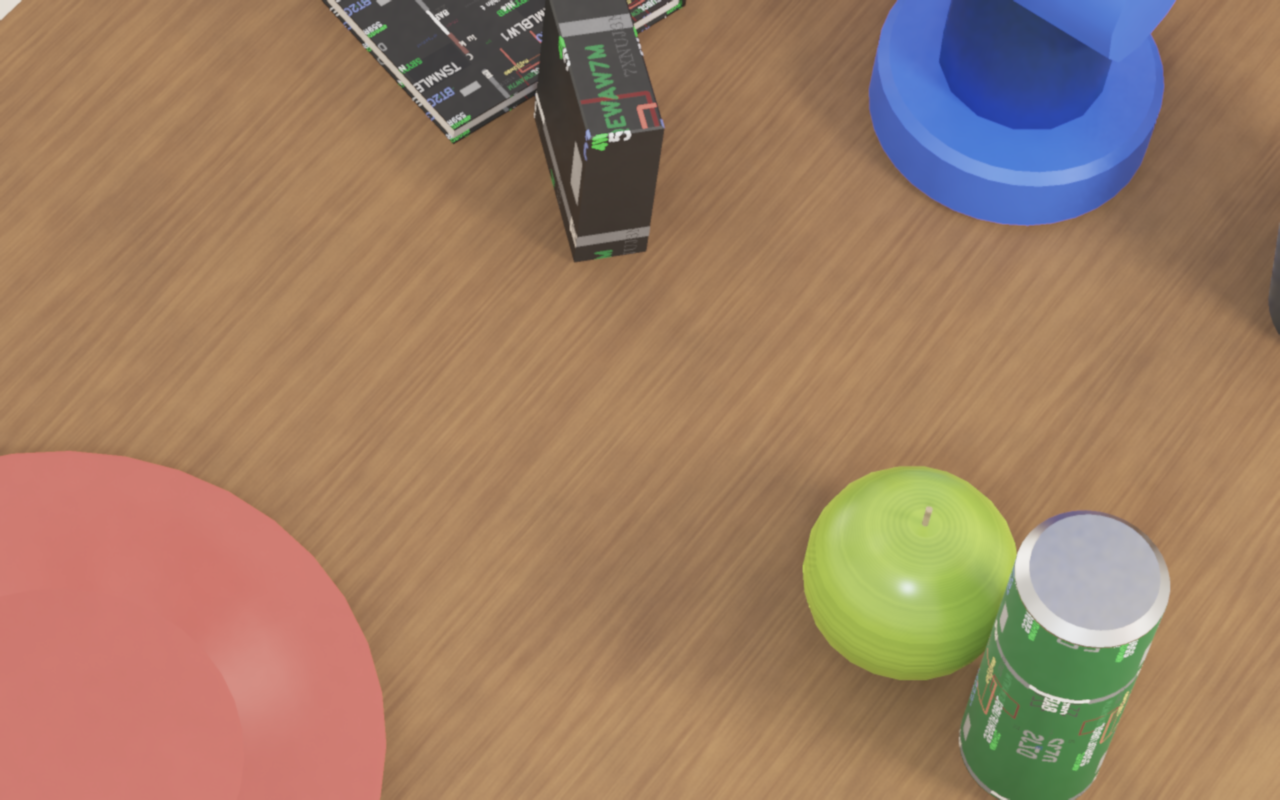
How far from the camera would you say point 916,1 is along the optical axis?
1.544 metres

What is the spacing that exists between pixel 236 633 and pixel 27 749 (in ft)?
0.284

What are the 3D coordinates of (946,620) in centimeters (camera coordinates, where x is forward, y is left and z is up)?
(136.8, -10.9, -7.9)

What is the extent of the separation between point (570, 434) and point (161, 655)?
181mm

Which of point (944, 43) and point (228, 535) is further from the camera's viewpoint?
point (944, 43)

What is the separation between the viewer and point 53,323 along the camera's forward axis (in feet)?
4.829

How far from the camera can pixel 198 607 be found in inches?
55.27

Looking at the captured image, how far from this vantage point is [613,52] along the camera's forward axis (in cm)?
145.6

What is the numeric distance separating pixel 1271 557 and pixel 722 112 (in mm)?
287

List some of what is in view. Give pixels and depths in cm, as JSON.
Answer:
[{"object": "can", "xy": [1063, 656], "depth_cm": 129.4}]

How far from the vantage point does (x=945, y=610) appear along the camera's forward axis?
4.484 feet

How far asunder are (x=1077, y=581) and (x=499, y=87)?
0.368 metres

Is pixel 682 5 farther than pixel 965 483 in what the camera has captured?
Yes

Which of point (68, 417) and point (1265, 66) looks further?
point (1265, 66)

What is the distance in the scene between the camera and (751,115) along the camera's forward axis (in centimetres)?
155.1

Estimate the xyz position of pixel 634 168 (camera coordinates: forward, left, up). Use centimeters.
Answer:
(145.9, 0.2, 8.8)

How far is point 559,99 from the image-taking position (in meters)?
1.480

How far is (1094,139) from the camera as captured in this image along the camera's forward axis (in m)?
1.515
